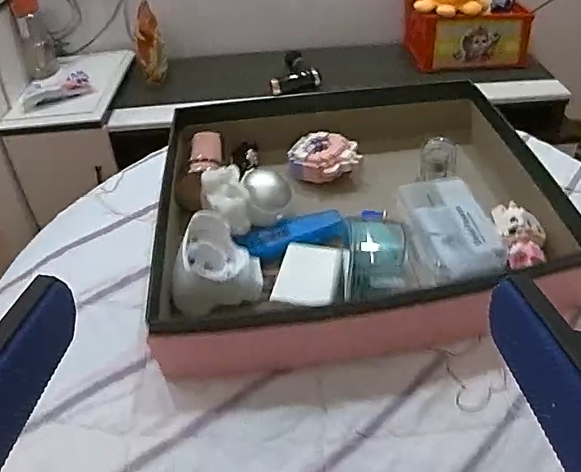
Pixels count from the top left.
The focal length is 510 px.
In this picture, how far from the camera is the surface at column 132, row 197? (Unit: centimetres) Answer in JSON. Answer: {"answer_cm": 43.2}
Give me the depth of the surface at column 58, row 394. (Unit: centimetres) Answer in JSON. Answer: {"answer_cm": 28.7}
Depth estimate for the surface at column 342, row 280, please. (Unit: centimetres) Answer in JSON. Answer: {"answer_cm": 32.7}
If you measured straight from the surface at column 132, row 197 to the surface at column 473, row 371 with a ruler, what would you get? (Unit: centimetres) Answer in JSON. Answer: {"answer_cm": 31.0}
What depth does the camera see the surface at column 310, row 396 at? (Unit: centimetres) Answer in JSON. Answer: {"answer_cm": 29.1}
